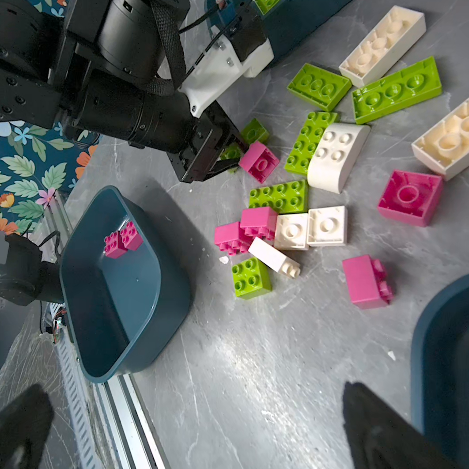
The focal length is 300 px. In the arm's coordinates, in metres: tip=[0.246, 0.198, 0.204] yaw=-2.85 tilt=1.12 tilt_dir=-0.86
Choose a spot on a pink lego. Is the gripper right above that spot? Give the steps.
Pink lego: pixel (369, 288)
Going straight down, the gripper lands at: (354, 398)
Error right in the image ≈ 0.036 m
Error up in the image ≈ 0.064 m
Image right, in the arm's axes = (cos(yaw), sin(yaw)) = (cos(-2.85), sin(-2.85)) = (-0.958, -0.287)
Image up, in the arm's axes = (-sin(yaw), cos(yaw)) = (0.287, -0.958)
Move = error right · image right + error up · image up = 0.036 · (-0.958, -0.287) + 0.064 · (0.287, -0.958) = (-0.016, -0.072) m
Target = tip + move = (0.246, 0.198) + (-0.016, -0.072) = (0.230, 0.126) m
Length of the move = √((-0.016)² + (-0.072)²) = 0.074 m
Lined up (within 0.02 m)? 0.074 ≥ 0.02, so no
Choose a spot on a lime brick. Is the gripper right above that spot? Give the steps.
Lime brick: pixel (410, 86)
Going straight down, the gripper lands at: (354, 398)
Error right in the image ≈ 0.108 m
Error up in the image ≈ 0.220 m
Image right, in the arm's axes = (cos(yaw), sin(yaw)) = (cos(-2.85), sin(-2.85)) = (-0.958, -0.287)
Image up, in the arm's axes = (-sin(yaw), cos(yaw)) = (0.287, -0.958)
Move = error right · image right + error up · image up = 0.108 · (-0.958, -0.287) + 0.220 · (0.287, -0.958) = (-0.040, -0.242) m
Target = tip + move = (0.246, 0.198) + (-0.040, -0.242) = (0.206, -0.044) m
Length of the move = √((-0.040)² + (-0.242)²) = 0.245 m
Lined up (within 0.02 m)? 0.245 ≥ 0.02, so no
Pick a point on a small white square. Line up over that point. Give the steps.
Small white square: pixel (328, 220)
Going straight down, the gripper lands at: (354, 398)
Error right in the image ≈ 0.017 m, after correcting for the viewing angle (in raw pixels, the point is left of the landing spot)
Error up in the image ≈ 0.132 m
Image right, in the arm's axes = (cos(yaw), sin(yaw)) = (cos(-2.85), sin(-2.85)) = (-0.958, -0.287)
Image up, in the arm's axes = (-sin(yaw), cos(yaw)) = (0.287, -0.958)
Move = error right · image right + error up · image up = 0.017 · (-0.958, -0.287) + 0.132 · (0.287, -0.958) = (0.022, -0.131) m
Target = tip + move = (0.246, 0.198) + (0.022, -0.131) = (0.268, 0.067) m
Length of the move = √(0.022² + (-0.131)²) = 0.133 m
Lined up before the move (within 0.02 m)? 0.133 ≥ 0.02, so no
